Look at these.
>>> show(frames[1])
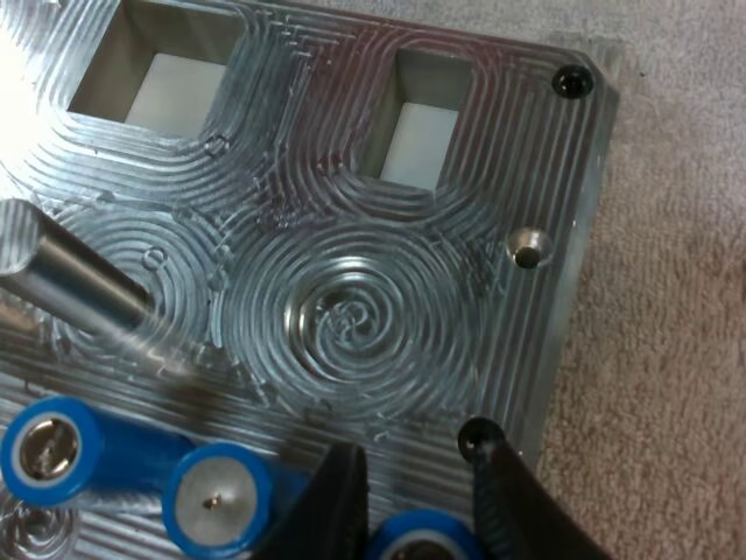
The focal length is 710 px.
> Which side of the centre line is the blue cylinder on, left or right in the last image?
left
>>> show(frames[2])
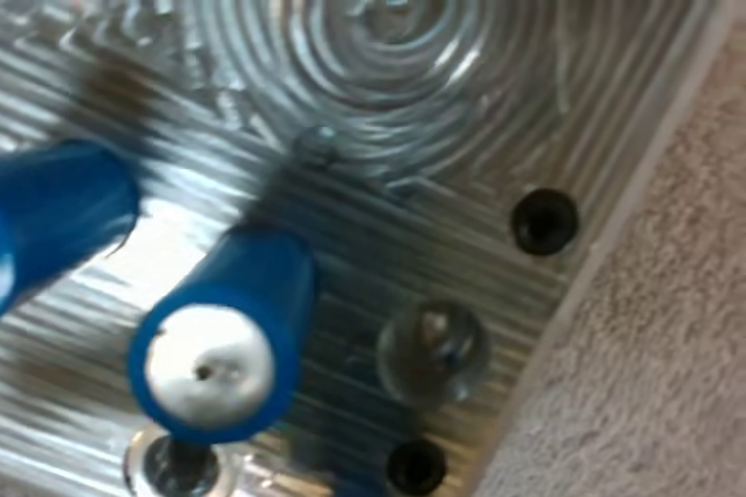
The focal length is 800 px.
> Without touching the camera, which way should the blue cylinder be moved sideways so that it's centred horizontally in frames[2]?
right
